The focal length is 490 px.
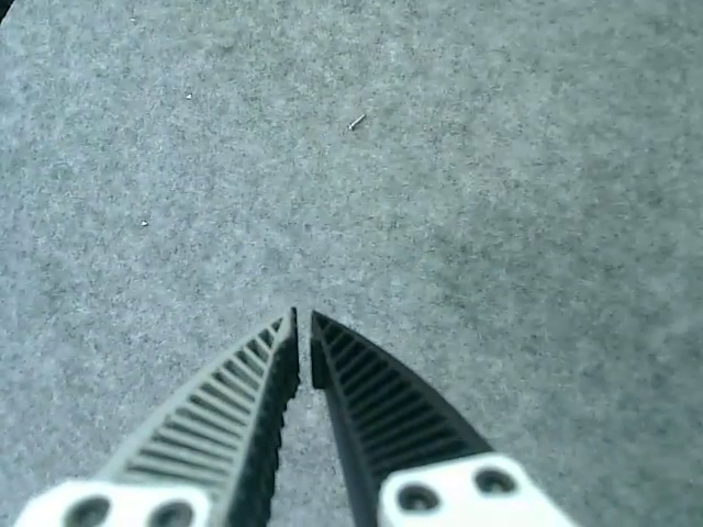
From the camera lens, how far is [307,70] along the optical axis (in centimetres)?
21.7

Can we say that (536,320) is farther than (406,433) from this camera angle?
Yes

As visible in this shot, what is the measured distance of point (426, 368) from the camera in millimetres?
205

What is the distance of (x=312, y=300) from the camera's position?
0.212 meters

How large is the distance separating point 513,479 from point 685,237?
0.167m

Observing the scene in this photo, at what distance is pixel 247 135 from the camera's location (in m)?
0.220

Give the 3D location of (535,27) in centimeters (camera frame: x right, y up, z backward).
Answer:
(7.7, 9.8, -20.6)

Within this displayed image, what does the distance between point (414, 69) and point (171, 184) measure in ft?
0.387

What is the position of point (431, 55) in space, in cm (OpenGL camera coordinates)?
(3.5, 8.9, -21.1)

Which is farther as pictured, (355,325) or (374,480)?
(355,325)

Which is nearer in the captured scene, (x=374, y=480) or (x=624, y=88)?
(x=374, y=480)

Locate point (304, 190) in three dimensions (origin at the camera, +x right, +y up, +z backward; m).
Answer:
(-0.019, 0.033, -0.216)

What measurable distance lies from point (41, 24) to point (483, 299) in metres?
0.239

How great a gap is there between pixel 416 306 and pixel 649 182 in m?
0.104

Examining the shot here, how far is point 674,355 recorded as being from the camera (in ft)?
0.633

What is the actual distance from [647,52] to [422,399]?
18.6 cm

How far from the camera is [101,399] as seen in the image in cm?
22.4

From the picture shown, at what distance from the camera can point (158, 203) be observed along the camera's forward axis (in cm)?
22.4

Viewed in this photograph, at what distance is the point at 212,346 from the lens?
8.59 inches

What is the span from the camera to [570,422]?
19.7cm

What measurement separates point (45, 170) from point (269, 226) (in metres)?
0.111
